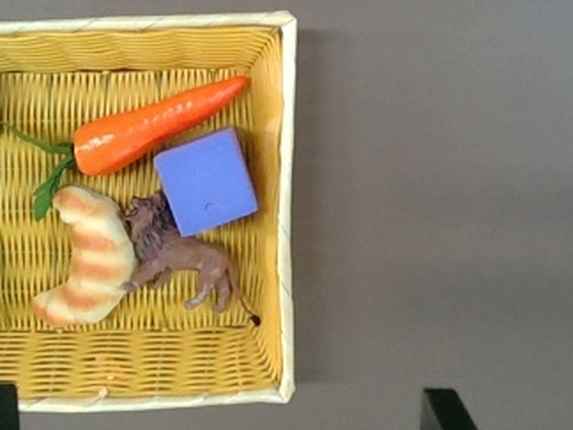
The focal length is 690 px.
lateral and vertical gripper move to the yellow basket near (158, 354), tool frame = left 8 cm, down 15 cm
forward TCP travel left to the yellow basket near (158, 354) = 38 cm
